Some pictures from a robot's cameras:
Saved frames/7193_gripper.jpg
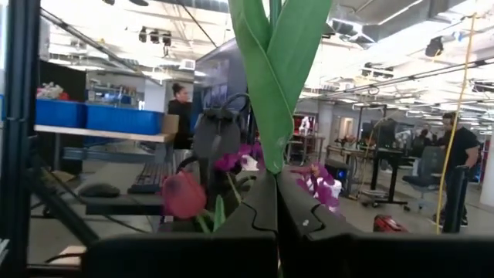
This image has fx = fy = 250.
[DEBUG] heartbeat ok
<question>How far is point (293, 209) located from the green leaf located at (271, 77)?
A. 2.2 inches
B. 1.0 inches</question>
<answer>A</answer>
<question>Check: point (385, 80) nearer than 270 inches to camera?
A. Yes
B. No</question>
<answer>A</answer>
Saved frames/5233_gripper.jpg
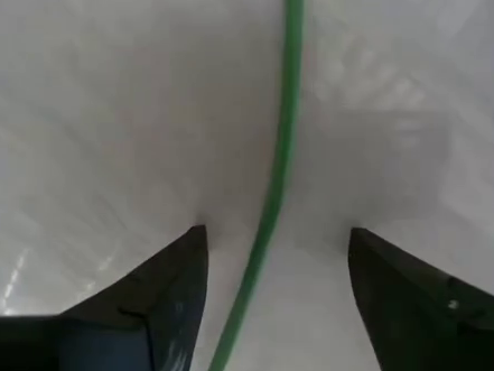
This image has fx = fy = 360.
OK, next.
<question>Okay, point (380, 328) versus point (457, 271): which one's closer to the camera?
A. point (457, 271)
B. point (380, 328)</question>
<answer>B</answer>
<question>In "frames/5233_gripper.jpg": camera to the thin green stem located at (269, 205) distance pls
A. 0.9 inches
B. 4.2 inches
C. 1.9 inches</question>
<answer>B</answer>
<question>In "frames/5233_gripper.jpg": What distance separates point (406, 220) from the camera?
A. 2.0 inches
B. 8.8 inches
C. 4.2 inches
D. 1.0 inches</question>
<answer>C</answer>
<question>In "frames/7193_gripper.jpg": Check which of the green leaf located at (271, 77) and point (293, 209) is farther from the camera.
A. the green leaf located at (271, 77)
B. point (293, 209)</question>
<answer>A</answer>
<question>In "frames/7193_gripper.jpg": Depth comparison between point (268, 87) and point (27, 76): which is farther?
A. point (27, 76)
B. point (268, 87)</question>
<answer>A</answer>
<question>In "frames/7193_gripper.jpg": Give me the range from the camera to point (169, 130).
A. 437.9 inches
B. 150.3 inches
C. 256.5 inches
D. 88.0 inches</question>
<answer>D</answer>
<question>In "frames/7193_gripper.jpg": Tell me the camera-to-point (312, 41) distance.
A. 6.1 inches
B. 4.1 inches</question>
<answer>B</answer>
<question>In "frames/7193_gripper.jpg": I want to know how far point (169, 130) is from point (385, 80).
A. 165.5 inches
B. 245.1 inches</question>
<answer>A</answer>
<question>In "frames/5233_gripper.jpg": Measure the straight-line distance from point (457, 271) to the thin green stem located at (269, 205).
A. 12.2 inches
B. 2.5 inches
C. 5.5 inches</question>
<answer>B</answer>
